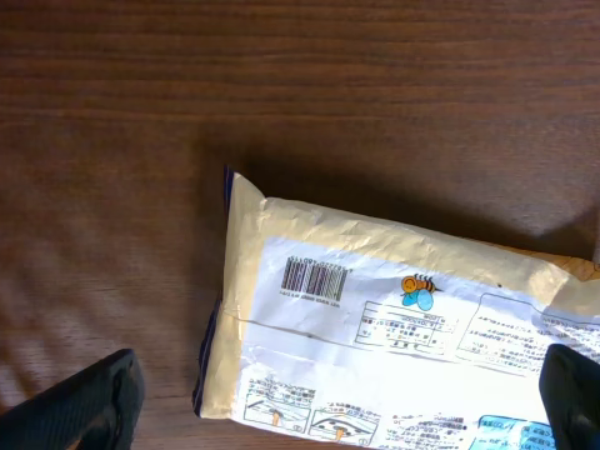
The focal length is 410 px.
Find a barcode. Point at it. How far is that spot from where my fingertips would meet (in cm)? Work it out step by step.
Where the fingertips would meet: pixel (341, 369), depth ~ 9.5 cm
Barcode: pixel (311, 276), depth ~ 16.5 cm
Ahead = object depth - fingertip depth = 16.5 - 9.5 = 7.0 cm
Right of the fingertips ~ -1.3 cm
Down from the fingertips ~ -1.3 cm
Straight-line distance = sqrt(ahead**2 + right**2 + down**2) = sqrt(7.0**2 + (-1.3)**2 + (-1.3)**2) = 7.2 cm
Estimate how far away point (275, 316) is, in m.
0.171
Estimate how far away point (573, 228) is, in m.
0.200
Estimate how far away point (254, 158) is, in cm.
18.4
